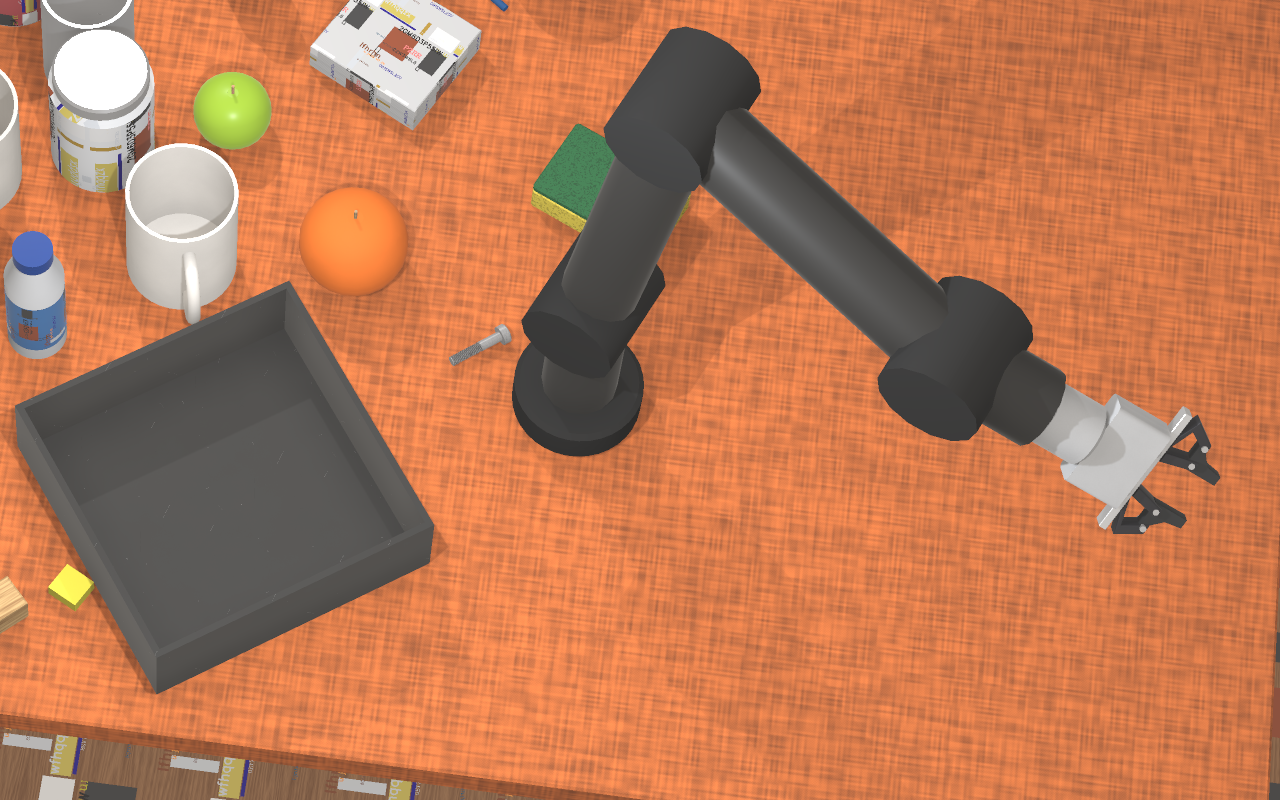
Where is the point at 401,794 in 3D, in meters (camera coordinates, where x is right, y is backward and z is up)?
(-0.215, -4.093, -0.355)

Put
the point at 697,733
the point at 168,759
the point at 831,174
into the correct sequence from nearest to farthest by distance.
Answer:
the point at 697,733 → the point at 831,174 → the point at 168,759

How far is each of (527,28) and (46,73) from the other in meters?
0.381

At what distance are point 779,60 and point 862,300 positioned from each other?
0.646 m

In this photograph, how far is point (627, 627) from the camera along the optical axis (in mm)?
3387

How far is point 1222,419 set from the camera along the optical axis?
3.510m

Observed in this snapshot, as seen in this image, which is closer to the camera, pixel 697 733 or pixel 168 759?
pixel 697 733

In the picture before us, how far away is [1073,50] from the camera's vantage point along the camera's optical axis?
11.956ft

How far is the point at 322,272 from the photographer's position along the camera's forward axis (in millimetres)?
3439

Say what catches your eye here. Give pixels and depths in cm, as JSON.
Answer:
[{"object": "block", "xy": [71, 587], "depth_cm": 334.7}, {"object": "bottle", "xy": [35, 297], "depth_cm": 335.2}]

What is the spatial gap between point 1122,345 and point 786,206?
60.5 cm

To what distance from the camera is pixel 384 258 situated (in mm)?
3435

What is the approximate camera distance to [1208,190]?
11.807ft

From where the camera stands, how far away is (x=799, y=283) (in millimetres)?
3528

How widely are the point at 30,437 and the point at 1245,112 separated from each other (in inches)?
39.77

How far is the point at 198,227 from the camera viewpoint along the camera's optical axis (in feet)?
11.471

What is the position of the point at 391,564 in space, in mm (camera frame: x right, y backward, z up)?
(-183, -3355, -121)

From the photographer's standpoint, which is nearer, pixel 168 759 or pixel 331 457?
pixel 331 457
